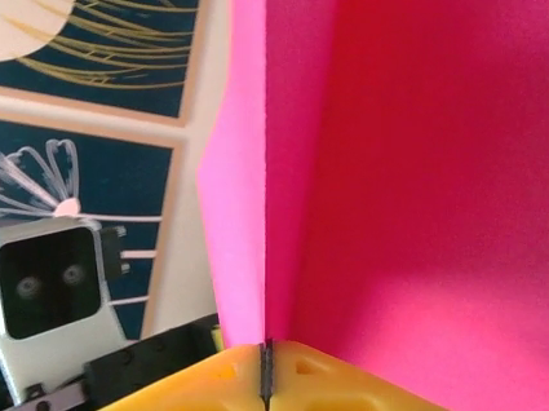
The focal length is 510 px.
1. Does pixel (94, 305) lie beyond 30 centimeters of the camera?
no
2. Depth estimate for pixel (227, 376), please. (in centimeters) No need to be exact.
approximately 8 centimeters
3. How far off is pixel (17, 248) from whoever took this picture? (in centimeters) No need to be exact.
approximately 20 centimeters
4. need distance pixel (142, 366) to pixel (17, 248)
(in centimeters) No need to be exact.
approximately 8 centimeters
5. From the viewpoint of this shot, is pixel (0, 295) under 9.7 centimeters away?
no
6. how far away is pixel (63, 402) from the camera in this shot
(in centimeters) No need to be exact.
approximately 21 centimeters
